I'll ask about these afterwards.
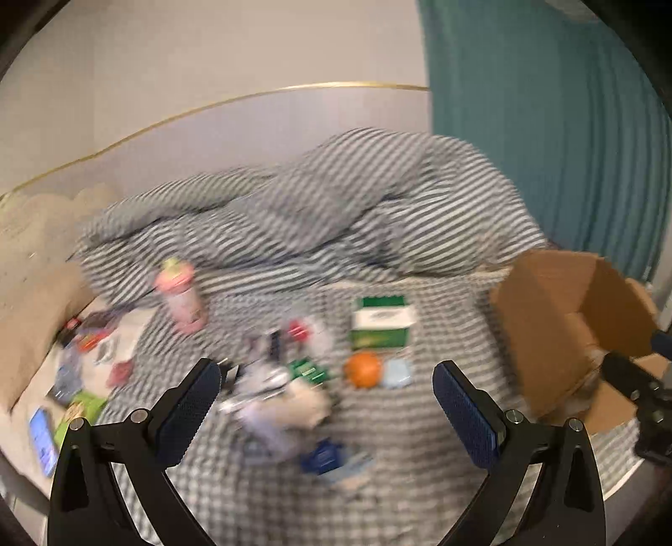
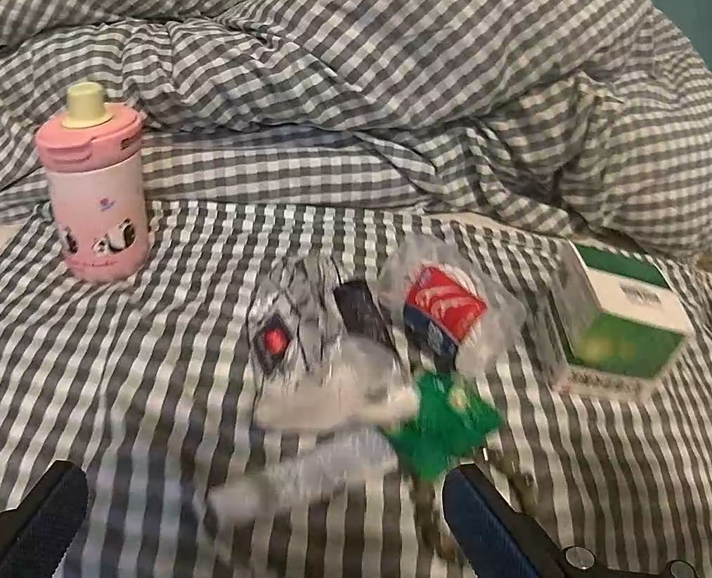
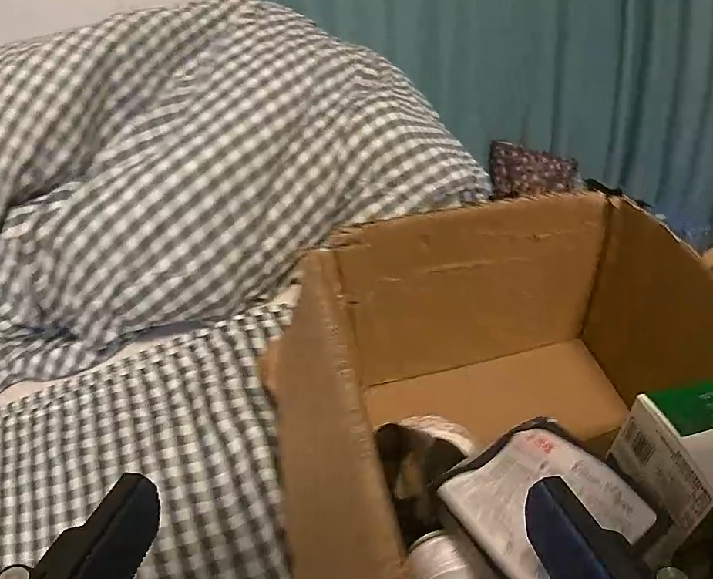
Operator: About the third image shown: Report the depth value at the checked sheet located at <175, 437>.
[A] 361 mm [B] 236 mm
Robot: A
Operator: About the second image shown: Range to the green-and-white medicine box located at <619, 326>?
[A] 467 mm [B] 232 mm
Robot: B
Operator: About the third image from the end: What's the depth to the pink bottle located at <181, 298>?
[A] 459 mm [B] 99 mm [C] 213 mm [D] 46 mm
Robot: A
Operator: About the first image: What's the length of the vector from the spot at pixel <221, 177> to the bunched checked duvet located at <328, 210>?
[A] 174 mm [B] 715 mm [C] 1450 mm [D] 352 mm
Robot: D
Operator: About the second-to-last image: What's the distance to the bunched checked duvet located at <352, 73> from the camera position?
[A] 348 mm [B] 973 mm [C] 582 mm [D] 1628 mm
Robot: A
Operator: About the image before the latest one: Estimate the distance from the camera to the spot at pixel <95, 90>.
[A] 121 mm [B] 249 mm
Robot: B
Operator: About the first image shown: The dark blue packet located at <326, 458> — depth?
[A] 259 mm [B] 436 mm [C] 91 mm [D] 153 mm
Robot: A
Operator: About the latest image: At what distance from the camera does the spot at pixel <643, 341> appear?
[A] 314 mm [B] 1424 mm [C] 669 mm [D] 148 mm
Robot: A
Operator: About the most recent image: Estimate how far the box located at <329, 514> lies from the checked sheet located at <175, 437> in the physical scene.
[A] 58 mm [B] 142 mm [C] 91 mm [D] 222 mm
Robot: D
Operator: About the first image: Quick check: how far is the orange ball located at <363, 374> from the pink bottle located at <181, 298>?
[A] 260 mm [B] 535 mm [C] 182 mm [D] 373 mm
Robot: D
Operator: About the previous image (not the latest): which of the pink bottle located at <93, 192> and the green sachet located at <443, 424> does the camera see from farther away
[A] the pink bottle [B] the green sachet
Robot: A
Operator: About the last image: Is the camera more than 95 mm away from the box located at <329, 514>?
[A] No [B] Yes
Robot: B
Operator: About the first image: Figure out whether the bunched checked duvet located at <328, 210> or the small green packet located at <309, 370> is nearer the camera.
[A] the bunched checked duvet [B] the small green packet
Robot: B
